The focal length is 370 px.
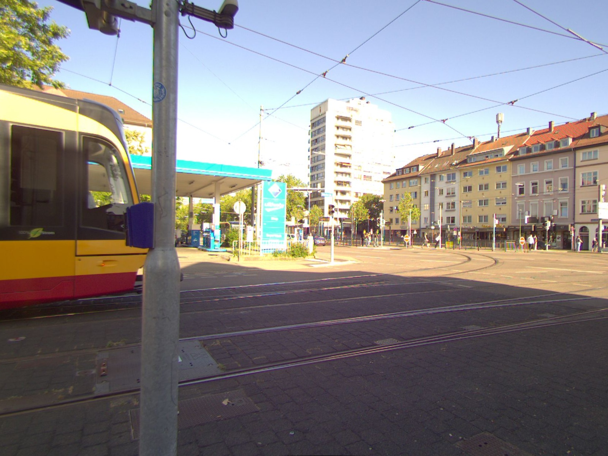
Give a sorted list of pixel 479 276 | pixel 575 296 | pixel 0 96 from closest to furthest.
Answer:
pixel 0 96
pixel 575 296
pixel 479 276

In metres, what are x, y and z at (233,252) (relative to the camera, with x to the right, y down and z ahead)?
(-3.35, 1.15, 18.08)

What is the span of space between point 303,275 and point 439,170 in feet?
231

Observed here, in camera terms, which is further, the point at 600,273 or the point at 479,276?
the point at 600,273

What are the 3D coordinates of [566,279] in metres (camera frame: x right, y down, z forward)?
(7.99, 1.52, 10.95)

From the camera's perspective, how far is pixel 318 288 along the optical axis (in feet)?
29.0

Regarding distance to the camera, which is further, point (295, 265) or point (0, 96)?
point (295, 265)

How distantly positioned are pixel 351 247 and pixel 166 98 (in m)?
34.3

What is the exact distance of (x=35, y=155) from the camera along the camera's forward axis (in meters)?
5.52

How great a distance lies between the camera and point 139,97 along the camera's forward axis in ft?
5.60

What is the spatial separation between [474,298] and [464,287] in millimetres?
1552

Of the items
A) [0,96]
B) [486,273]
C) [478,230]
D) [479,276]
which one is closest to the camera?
[0,96]

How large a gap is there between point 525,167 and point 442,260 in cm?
5176

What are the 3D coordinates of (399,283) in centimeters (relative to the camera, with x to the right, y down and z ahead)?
(255, 143, 981)

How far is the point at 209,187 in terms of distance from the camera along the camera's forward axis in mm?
31972

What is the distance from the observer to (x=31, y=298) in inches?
218

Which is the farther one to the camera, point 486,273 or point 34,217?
point 486,273

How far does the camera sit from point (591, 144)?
50706mm

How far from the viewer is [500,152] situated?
63.4 metres

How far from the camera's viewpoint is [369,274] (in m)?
11.8

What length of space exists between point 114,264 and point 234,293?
270 cm

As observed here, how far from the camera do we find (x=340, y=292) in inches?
323

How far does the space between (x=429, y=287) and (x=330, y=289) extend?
2.56 metres
